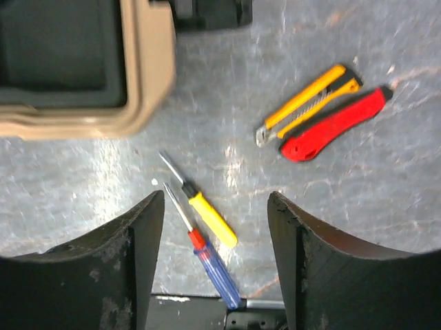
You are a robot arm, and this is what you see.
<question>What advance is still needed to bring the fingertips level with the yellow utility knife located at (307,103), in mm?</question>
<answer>around 178 mm</answer>
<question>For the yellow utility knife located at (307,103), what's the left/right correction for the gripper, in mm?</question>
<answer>right by 109 mm</answer>
